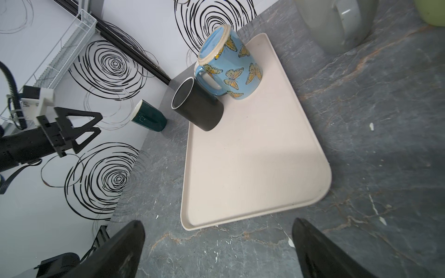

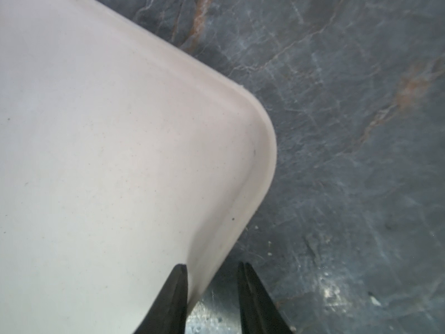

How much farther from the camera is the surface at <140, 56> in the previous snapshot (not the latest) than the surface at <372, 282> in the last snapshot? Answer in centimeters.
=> 71.0 cm
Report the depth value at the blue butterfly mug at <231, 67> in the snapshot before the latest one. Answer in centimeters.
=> 28.5 cm
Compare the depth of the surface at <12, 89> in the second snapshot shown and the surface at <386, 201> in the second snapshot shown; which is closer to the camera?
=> The surface at <386, 201> in the second snapshot shown
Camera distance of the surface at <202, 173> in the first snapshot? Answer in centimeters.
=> 33.6 cm
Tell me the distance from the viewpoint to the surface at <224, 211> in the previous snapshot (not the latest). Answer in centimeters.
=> 25.6 cm
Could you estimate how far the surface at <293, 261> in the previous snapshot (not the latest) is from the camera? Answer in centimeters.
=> 16.9 cm
